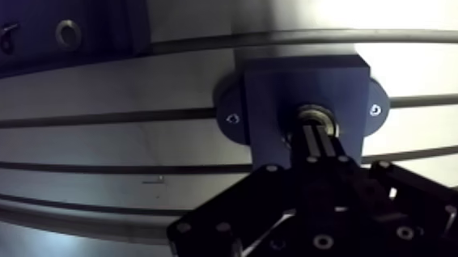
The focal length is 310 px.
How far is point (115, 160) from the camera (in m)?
0.237
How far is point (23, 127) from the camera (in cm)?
22.6
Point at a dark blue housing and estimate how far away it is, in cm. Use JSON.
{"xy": [269, 90], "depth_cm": 17.9}
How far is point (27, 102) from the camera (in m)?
0.213
